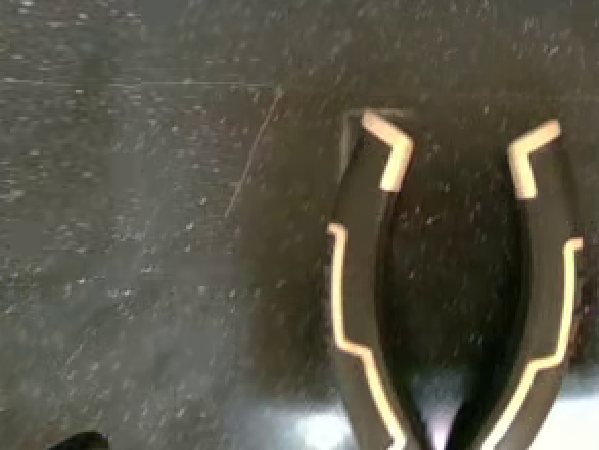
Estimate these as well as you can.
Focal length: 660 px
Q1. Which one is deeper in the image, point 68,283 or the pliers at 360,332? Format: JSON
A1. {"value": "point 68,283"}

Q2. Which one is deeper in the image, point 272,391 or point 479,446? Format: JSON
A2. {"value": "point 272,391"}

Q3. From the camera, how far is point 436,375 in centimeters? Format: JSON
A3. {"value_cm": 15.7}

Q4. How far away from the viewer does point 260,70 sit in centimeters? Format: JSON
A4. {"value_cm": 16.4}

Q5. Please report the distance between the lens and point 305,440. I need it in centimeters. Format: JSON
A5. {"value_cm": 16.5}

Q6. What is the distance between the camera and point 289,291 in centimeters? Format: JSON
A6. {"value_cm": 16.4}

Q7. How distant is the pliers at 360,332 from point 289,291 in centimeters? Format: JSON
A7. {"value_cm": 2.6}

